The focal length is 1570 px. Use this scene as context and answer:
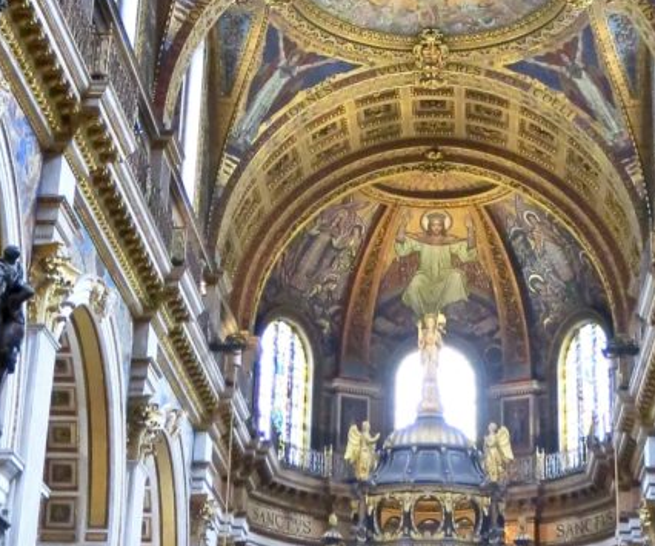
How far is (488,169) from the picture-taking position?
104ft

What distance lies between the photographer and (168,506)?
25106mm

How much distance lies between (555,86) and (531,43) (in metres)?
0.99

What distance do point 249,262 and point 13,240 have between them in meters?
15.1

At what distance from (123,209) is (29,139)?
122 inches

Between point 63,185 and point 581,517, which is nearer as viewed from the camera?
point 63,185

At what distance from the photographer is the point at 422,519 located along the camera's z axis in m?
31.8

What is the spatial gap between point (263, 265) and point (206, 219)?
3640mm

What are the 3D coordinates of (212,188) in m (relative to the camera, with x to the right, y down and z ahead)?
(-2.08, -1.54, 28.65)

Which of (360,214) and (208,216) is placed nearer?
(208,216)

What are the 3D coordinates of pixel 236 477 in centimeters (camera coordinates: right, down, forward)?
(-180, 404, 3093)

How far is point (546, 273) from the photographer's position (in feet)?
114

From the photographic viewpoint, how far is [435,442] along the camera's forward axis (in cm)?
3268

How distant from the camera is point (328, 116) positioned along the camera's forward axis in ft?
100

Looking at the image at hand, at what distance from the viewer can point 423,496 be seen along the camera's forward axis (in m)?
31.8

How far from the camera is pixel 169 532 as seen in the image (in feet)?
82.9

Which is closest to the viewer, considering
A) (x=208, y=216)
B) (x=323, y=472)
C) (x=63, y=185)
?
(x=63, y=185)

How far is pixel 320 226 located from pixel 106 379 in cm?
1432

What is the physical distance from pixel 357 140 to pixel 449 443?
6619 mm

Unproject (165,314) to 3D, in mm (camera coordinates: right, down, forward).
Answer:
(-2401, 619, 23349)

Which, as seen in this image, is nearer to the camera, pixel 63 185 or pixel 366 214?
pixel 63 185

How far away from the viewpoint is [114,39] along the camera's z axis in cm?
2088

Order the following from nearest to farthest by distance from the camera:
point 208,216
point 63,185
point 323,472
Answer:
point 63,185
point 208,216
point 323,472
